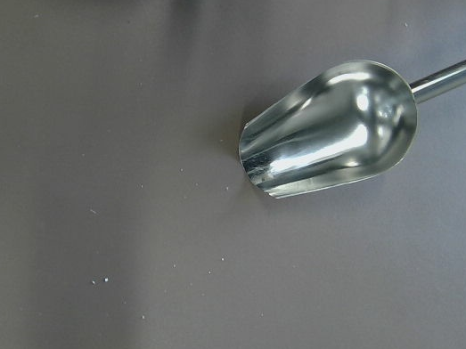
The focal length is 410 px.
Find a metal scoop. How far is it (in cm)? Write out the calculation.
Location: (327, 129)
Opposite edges: (350, 61), (402, 157)
Size in pixels = √((402 - 350)² + (157 - 61)²) = 109 px
Actual size ≈ 9.2 cm
Depth = focal length · actual size / size in pixels = 410 · 9.2 / 109 = 34.6 cm
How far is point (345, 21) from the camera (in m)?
0.38
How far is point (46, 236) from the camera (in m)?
0.35
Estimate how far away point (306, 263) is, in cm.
37.4
